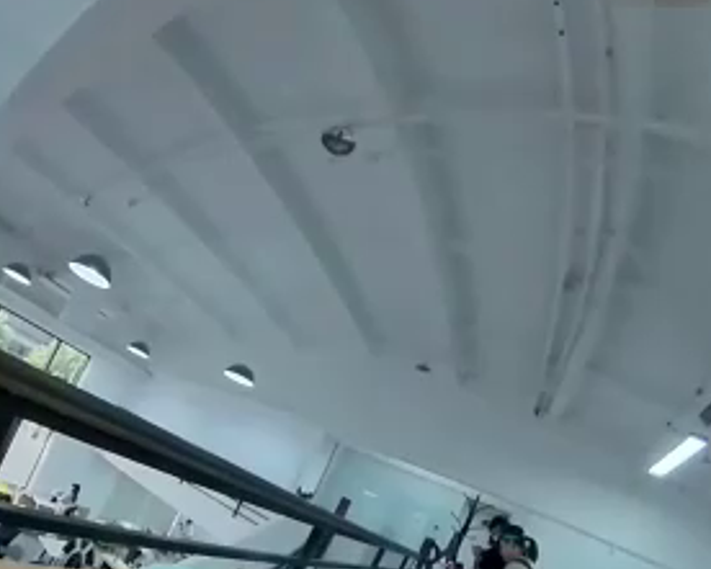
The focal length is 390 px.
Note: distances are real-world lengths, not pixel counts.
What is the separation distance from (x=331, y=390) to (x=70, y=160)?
514.9cm

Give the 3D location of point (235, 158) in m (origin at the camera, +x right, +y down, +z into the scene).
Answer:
(-1.066, -1.267, 3.810)

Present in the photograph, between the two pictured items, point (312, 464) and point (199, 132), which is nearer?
point (199, 132)

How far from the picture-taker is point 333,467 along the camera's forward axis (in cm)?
624.0

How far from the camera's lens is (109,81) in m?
3.164

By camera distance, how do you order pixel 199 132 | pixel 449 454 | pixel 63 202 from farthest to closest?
1. pixel 449 454
2. pixel 63 202
3. pixel 199 132

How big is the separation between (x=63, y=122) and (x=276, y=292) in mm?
3534

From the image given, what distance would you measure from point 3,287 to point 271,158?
4.950 metres

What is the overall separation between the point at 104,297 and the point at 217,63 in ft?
15.071

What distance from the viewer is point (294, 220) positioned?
4.404 meters

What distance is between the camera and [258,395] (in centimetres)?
649.6

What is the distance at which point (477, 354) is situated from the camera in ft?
17.960

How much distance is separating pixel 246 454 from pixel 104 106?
17.852 feet

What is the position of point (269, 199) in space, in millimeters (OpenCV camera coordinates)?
(-850, -911, 4214)

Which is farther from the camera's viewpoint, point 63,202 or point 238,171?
point 63,202

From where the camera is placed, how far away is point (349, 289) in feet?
17.272

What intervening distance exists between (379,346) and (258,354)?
215.2 centimetres

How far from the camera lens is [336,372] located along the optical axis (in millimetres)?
6708

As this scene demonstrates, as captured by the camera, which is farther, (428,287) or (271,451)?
(271,451)

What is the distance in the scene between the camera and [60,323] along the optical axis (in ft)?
17.709

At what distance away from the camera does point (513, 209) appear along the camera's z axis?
3440 mm

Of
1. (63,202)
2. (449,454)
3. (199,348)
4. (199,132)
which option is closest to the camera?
(199,132)

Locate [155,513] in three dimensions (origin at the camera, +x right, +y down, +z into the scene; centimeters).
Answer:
(-309.3, 377.0, 507.6)
